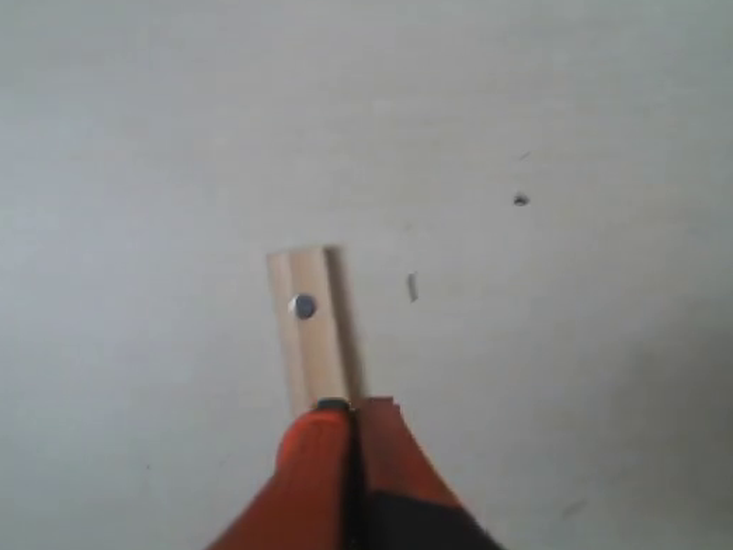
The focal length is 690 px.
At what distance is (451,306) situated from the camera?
0.677 feet

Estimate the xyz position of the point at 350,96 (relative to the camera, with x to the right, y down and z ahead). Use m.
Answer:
(-0.005, -0.053, 0.204)

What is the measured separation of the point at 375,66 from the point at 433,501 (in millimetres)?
149

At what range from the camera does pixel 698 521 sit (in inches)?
8.17

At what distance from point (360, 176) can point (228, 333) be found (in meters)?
0.062

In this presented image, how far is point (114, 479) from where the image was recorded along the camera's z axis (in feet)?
0.693

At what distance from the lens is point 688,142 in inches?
7.97

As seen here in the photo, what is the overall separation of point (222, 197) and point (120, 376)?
0.207 feet

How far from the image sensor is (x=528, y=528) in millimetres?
209

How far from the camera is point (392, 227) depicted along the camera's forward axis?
0.675 feet

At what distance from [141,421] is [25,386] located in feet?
0.122

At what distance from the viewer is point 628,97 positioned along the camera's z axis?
202mm

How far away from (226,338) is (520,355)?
0.288 ft

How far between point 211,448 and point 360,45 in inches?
5.07

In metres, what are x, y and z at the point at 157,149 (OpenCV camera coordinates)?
(-0.063, -0.038, 0.207)

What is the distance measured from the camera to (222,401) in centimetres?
20.9

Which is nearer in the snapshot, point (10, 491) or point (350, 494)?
point (350, 494)

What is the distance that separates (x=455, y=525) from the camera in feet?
0.259

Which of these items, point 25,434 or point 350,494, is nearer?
point 350,494

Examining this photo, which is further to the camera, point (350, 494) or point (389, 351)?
point (389, 351)

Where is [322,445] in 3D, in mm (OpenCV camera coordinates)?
(-6, 24, 97)
